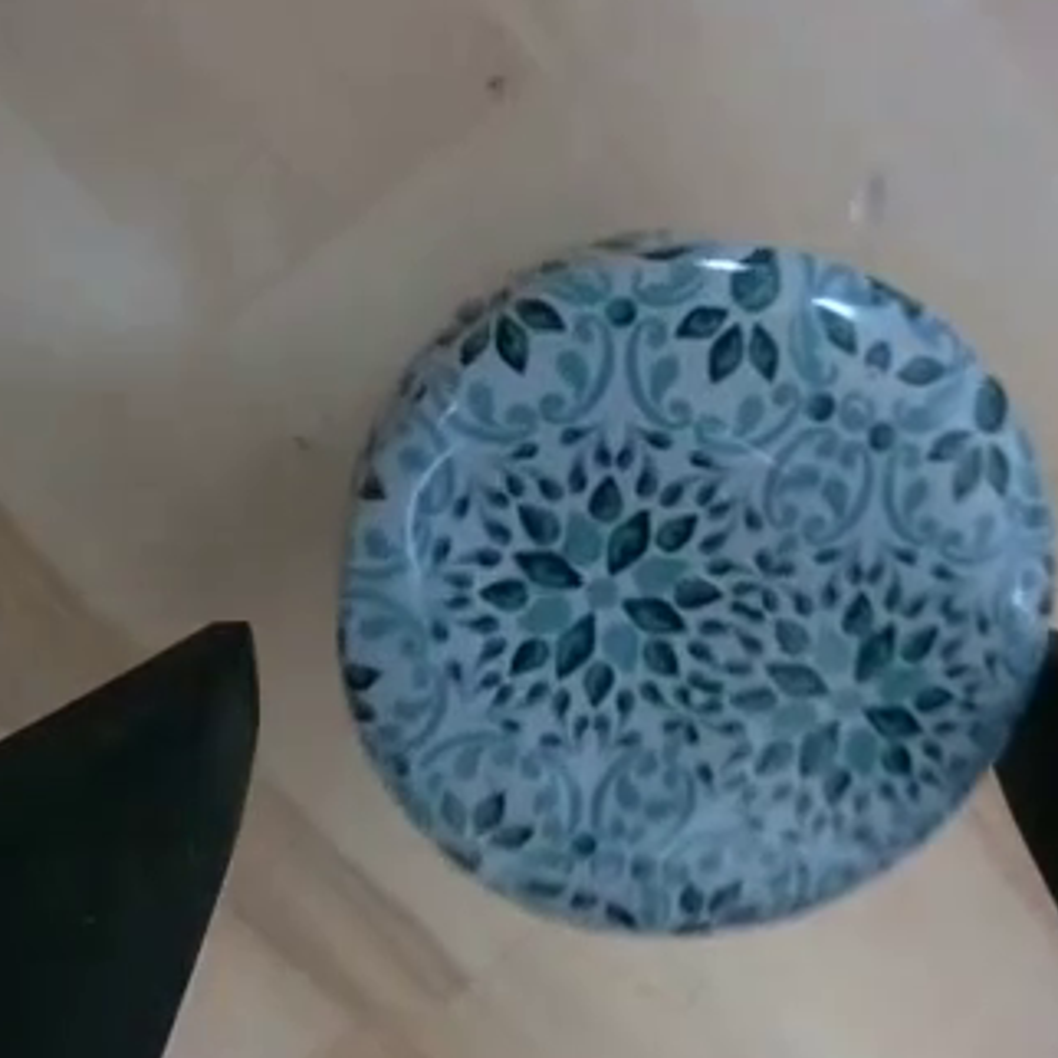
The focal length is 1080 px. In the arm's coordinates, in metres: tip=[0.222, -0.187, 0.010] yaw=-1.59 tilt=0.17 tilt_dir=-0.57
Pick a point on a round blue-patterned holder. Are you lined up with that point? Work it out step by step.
Round blue-patterned holder: at (688, 570)
Going straight down, the gripper lands at: (644, 678)
Offset right in the picture ≈ 0.000 m
Offset up in the picture ≈ 0.016 m
Picture right, in the arm's axes = (cos(yaw), sin(yaw)) = (cos(-1.59), sin(-1.59)) = (-0.019, -1.000)
Picture up, in the arm's axes = (-sin(yaw), cos(yaw)) = (1.000, -0.019)
Move = offset right · picture right + offset up · picture up = 0.000 · (-0.019, -1.000) + 0.016 · (1.000, -0.019) = (0.016, 0.000) m
Target = tip + move = (0.222, -0.187) + (0.016, 0.000) = (0.238, -0.187) m
Length of the move = √(0.016² + 0.000²) = 0.016 m
Lined up (within 0.02 m)? 0.016 < 0.02, so yes
